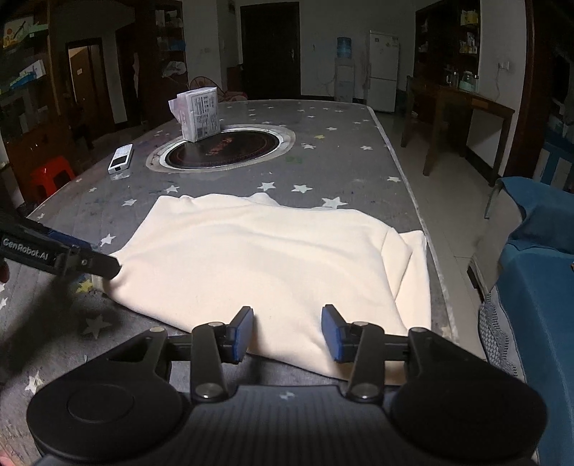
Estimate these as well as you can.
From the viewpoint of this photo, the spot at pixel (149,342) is 8 centimetres away.
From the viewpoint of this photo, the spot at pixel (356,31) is 330 centimetres away.
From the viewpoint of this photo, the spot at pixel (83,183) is 43 centimetres away.
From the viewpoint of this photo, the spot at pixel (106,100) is 335 centimetres away.
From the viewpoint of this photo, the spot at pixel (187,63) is 327 centimetres away.
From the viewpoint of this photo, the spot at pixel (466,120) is 213 centimetres away.
